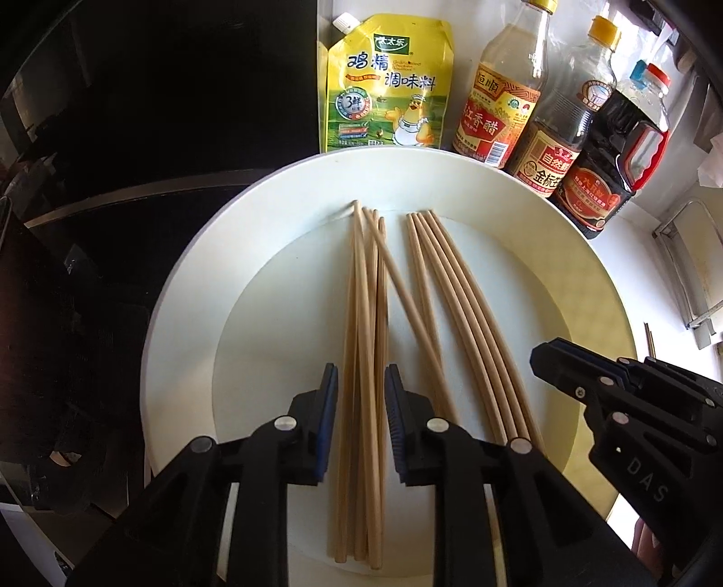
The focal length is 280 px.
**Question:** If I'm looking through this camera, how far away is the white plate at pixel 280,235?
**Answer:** Roughly 0.181 m.

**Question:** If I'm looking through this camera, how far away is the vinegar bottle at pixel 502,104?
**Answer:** Roughly 0.174 m.

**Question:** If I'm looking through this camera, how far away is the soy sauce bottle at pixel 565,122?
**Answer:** Roughly 0.172 m.

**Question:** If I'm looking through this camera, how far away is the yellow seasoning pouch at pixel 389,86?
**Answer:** Roughly 0.215 m.

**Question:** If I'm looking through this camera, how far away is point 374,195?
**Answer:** Roughly 0.196 m.

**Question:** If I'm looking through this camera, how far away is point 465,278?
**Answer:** Roughly 0.186 m.

